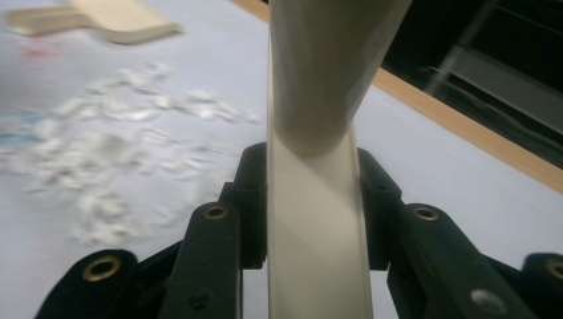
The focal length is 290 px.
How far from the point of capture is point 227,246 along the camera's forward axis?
2.41 inches

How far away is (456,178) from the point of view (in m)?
0.33

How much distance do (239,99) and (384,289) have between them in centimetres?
25.2

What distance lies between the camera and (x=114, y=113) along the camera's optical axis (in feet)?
0.98

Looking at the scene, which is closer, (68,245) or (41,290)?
(41,290)

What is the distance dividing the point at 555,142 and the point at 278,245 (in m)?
1.86

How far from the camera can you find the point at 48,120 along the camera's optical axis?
0.908 feet

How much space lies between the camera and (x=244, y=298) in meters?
0.20

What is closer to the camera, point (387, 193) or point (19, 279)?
point (387, 193)

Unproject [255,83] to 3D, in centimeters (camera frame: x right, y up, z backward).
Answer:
(-3.3, 10.0, -37.8)

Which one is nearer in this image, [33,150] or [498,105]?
[33,150]

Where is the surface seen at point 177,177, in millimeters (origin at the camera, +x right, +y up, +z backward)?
(-94, -16, -260)

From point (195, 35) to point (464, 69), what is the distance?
4.846 ft

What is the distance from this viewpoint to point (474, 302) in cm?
4.8

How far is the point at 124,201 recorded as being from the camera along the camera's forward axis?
236 millimetres

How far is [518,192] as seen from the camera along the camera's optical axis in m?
0.33

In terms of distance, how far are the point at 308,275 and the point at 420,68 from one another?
1811mm
